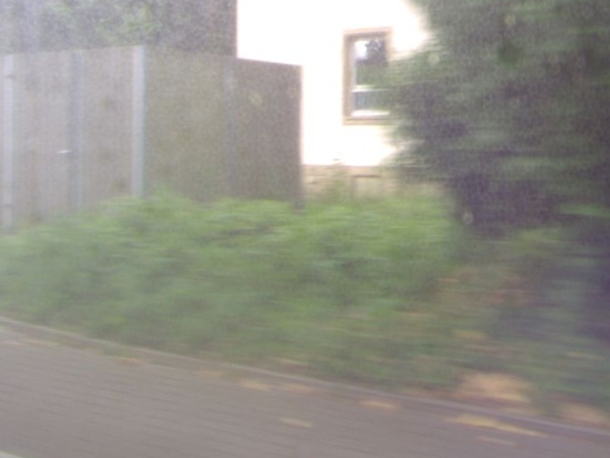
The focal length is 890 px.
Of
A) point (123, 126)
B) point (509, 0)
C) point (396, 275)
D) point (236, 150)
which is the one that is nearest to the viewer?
point (509, 0)

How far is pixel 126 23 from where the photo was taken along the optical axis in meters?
27.2

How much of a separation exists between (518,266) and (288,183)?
729 centimetres

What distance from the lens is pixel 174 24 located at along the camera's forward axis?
26.9 meters

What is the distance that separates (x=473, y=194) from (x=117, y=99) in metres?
7.56

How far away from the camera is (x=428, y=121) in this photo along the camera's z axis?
565 centimetres

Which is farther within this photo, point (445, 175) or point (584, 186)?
point (445, 175)

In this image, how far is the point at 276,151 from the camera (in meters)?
14.0

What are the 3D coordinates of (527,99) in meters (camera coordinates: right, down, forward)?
(1.24, -0.69, 4.78)

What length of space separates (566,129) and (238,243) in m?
4.18

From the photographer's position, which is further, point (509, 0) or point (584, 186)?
point (584, 186)

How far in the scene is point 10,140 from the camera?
45.1 ft

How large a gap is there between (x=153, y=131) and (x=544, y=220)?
6.55 meters

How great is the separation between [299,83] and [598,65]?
1016 centimetres

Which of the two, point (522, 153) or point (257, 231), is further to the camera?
point (257, 231)

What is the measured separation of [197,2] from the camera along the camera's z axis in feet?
83.1

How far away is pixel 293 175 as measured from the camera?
1431 centimetres

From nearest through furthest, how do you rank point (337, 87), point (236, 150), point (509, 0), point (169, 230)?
point (509, 0), point (169, 230), point (236, 150), point (337, 87)

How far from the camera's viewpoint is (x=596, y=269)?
4889 mm

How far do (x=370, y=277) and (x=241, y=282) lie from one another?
1139mm

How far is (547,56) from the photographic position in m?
4.30

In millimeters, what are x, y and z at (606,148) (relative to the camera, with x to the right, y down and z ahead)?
(1661, -413, 4707)

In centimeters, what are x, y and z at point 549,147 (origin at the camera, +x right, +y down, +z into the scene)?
(135, -42, 476)
